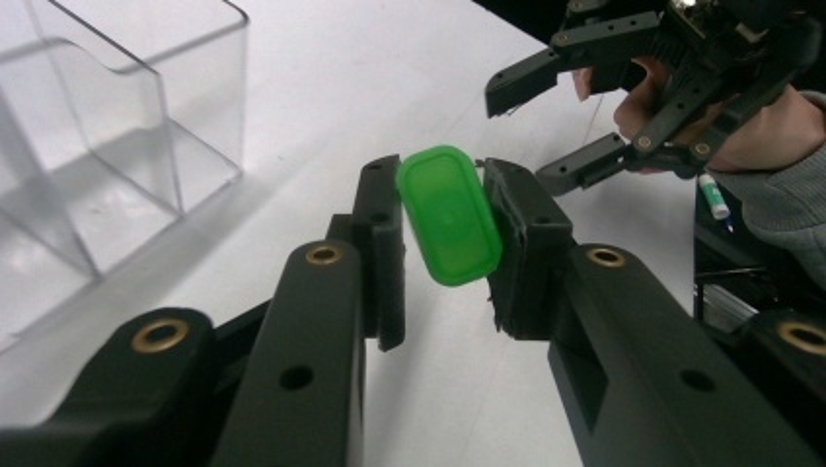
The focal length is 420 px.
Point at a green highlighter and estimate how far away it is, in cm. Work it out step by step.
Pixel: (437, 179)
Opposite edges: (426, 150), (474, 279)
Size in pixels = sqrt((474 - 426)^2 + (279 - 150)^2) = 138 px
Real size: about 3.1 cm
Distance = focal length * real size / size in pixels = 420 * 3.1 / 138 = 9.4 cm
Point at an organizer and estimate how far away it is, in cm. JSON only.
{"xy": [121, 71], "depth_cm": 12.5}
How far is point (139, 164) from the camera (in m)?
0.17
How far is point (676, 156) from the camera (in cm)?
18.3
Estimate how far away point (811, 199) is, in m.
0.22
